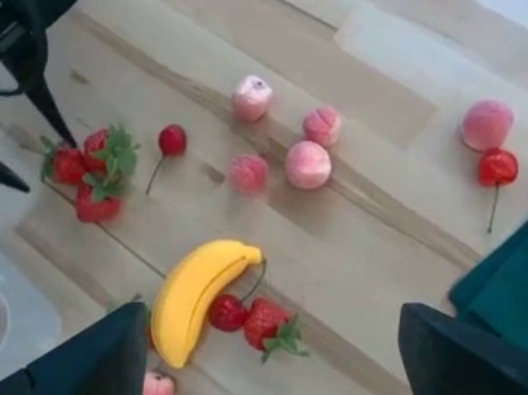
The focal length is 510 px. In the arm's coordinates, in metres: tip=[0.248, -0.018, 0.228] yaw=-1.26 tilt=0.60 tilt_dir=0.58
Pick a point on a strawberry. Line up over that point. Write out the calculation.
Strawberry: at (227, 310)
Where the gripper would land: (321, 341)
Gap right in the picture ≈ -0.060 m
Gap up in the picture ≈ 0.019 m
Picture right, in the arm's axes = (cos(yaw), sin(yaw)) = (cos(-1.26), sin(-1.26)) = (0.306, -0.952)
Picture up, in the arm's axes = (-sin(yaw), cos(yaw)) = (0.952, 0.306)
Move = gap right * picture right + gap up * picture up = -0.060 * (0.306, -0.952) + 0.019 * (0.952, 0.306) = (0.000, 0.063) m
New position = tip + move = (0.248, -0.018) + (0.000, 0.063) = (0.248, 0.045) m
Length of the move = sqrt(0.000^2 + 0.063^2) = 0.063 m
Already lined up (within 0.02 m)? 0.063 >= 0.02, so no
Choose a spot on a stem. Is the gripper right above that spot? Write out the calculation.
Stem: at (253, 287)
Where the gripper would land: (321, 341)
Gap right in the picture ≈ -0.046 m
Gap up in the picture ≈ 0.037 m
Picture right, in the arm's axes = (cos(yaw), sin(yaw)) = (cos(-1.26), sin(-1.26)) = (0.306, -0.952)
Picture up, in the arm's axes = (-sin(yaw), cos(yaw)) = (0.952, 0.306)
Move = gap right * picture right + gap up * picture up = -0.046 * (0.306, -0.952) + 0.037 * (0.952, 0.306) = (0.021, 0.055) m
New position = tip + move = (0.248, -0.018) + (0.021, 0.055) = (0.269, 0.037) m
Length of the move = sqrt(0.021^2 + 0.055^2) = 0.059 m
Lined up (within 0.02 m)? 0.059 >= 0.02, so no
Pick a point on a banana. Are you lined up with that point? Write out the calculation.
Banana: at (220, 258)
Where the gripper would land: (321, 341)
Gap right in the picture ≈ -0.065 m
Gap up in the picture ≈ 0.053 m
Picture right, in the arm's axes = (cos(yaw), sin(yaw)) = (cos(-1.26), sin(-1.26)) = (0.306, -0.952)
Picture up, in the arm's axes = (-sin(yaw), cos(yaw)) = (0.952, 0.306)
Move = gap right * picture right + gap up * picture up = -0.065 * (0.306, -0.952) + 0.053 * (0.952, 0.306) = (0.031, 0.078) m
New position = tip + move = (0.248, -0.018) + (0.031, 0.078) = (0.279, 0.060) m
Length of the move = sqrt(0.031^2 + 0.078^2) = 0.084 m
Lined up (within 0.02 m)? 0.084 >= 0.02, so no
